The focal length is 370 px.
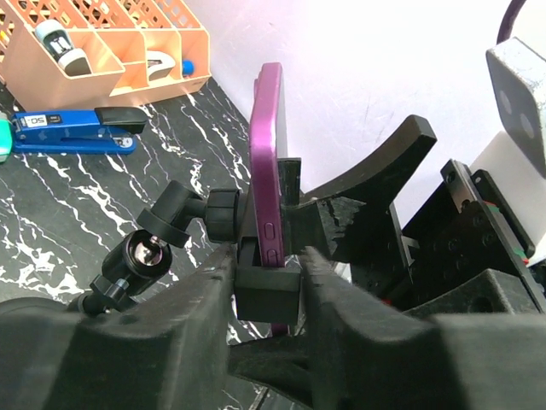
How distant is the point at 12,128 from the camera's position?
386 mm

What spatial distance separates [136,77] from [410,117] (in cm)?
45.9

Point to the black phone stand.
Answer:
(143,252)

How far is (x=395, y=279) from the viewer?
0.184 metres

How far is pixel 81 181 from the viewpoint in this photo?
0.430 metres

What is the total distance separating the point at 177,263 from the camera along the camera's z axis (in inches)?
18.40

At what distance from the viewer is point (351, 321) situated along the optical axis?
7.4cm

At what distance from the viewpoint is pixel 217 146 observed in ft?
2.128

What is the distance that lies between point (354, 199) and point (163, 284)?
31.2 centimetres

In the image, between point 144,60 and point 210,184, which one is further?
point 210,184

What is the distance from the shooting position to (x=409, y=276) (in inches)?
6.87

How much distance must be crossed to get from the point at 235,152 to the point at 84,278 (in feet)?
1.214

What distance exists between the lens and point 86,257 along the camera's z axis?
0.389 metres

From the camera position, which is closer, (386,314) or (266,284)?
(386,314)

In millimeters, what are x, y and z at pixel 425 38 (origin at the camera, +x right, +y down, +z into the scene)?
(253, -275, 611)

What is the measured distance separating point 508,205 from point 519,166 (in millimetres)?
16

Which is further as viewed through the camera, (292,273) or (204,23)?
(204,23)

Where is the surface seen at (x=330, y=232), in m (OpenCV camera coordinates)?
(0.033, 0.016, 0.213)
